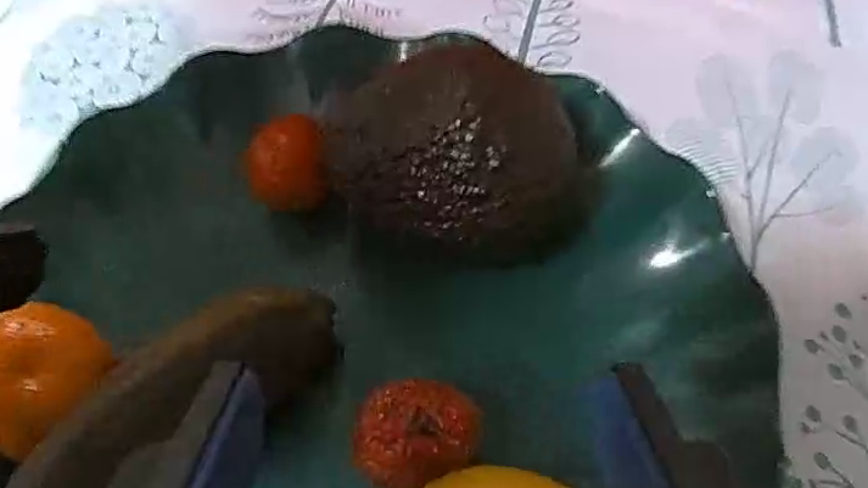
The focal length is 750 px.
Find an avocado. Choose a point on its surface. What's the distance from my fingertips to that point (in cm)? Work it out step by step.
Where the fingertips would meet: at (433, 388), depth ≈ 12.9 cm
Avocado: at (455, 157), depth ≈ 19.0 cm
Forward = object depth - fingertip depth = 19.0 - 12.9 = 6.1 cm
Right of the fingertips ≈ 0.6 cm
Down from the fingertips ≈ -4.3 cm
Distance = √(forward² + right² + down²) = √(6.1² + 0.6² + (-4.3)²) = 7.5 cm
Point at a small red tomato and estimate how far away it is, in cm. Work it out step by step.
Location: (287, 163)
Edges: (280, 115), (289, 212)
Apparent size = √((289 - 280)² + (212 - 115)²) = 97 px
Physical size ≈ 3.0 cm
Distance = focal length × physical size / apparent size = 750 × 3.0 / 97 = 23.2 cm
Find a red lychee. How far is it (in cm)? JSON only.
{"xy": [415, 433], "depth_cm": 16.6}
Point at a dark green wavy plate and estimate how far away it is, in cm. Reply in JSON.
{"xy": [547, 321], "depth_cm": 20.7}
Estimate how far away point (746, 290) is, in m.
0.19
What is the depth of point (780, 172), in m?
0.24
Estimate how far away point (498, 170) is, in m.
0.19
